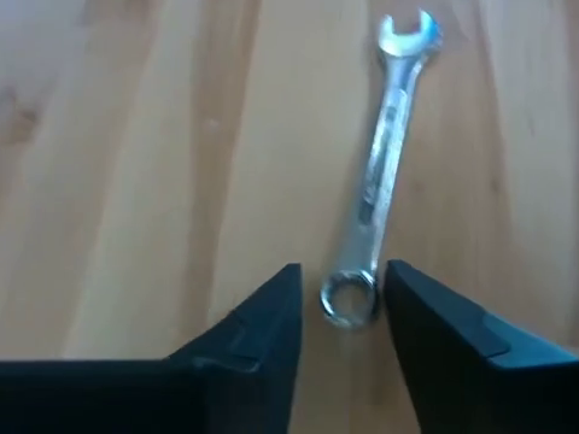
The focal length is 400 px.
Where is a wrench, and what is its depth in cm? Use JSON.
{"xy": [405, 50], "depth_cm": 11.0}
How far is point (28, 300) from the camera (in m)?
0.106
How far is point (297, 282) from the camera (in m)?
0.093
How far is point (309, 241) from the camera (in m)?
0.102
